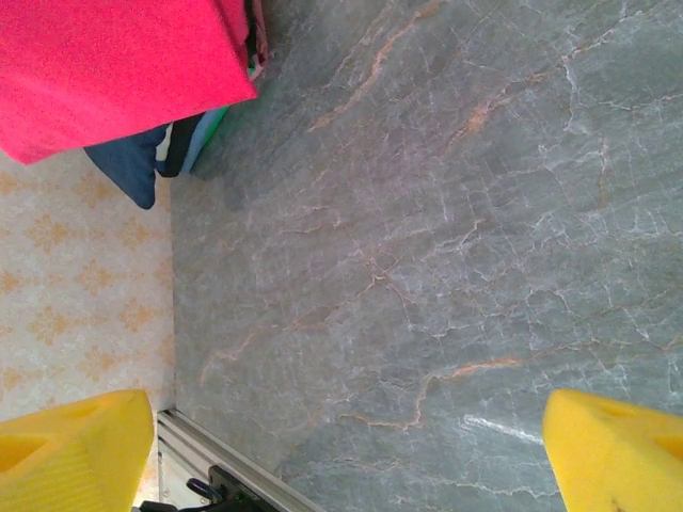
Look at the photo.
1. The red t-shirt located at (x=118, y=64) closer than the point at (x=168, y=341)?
yes
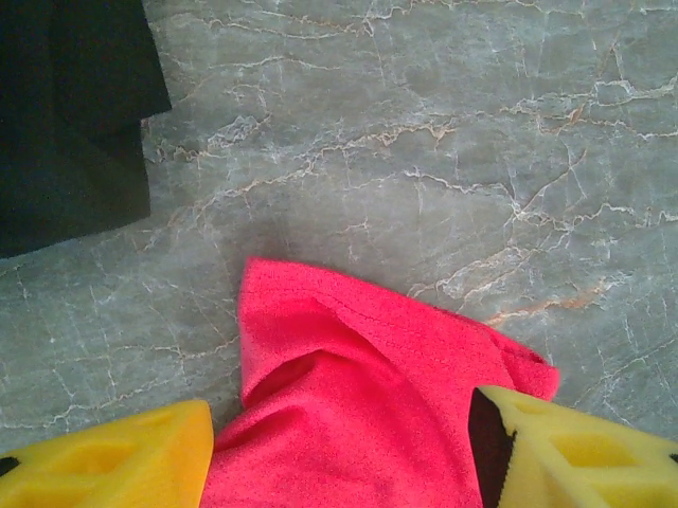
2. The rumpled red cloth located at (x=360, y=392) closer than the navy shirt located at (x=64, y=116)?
no
